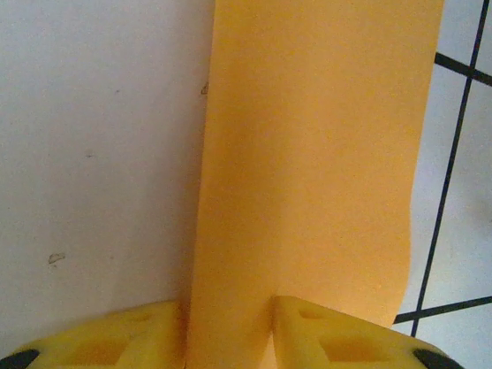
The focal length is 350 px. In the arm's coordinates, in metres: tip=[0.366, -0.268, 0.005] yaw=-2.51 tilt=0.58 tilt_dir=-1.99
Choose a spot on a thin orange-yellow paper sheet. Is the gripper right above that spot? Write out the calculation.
Thin orange-yellow paper sheet: at (321, 56)
Going straight down, the gripper lands at: (222, 311)
Gap right in the picture ≈ 0.029 m
Gap up in the picture ≈ 0.067 m
Picture right, in the arm's axes = (cos(yaw), sin(yaw)) = (cos(-2.51), sin(-2.51)) = (-0.807, -0.590)
Picture up, in the arm's axes = (-sin(yaw), cos(yaw)) = (0.590, -0.807)
Move = gap right × picture right + gap up × picture up = 0.029 × (-0.807, -0.590) + 0.067 × (0.590, -0.807) = (0.016, -0.071) m
Goal = tip + move = (0.366, -0.268) + (0.016, -0.071) = (0.382, -0.339) m
Distance to move = √(0.016² + (-0.071)²) = 0.073 m
Lined up (within 0.02 m)? 0.073 ≥ 0.02, so no
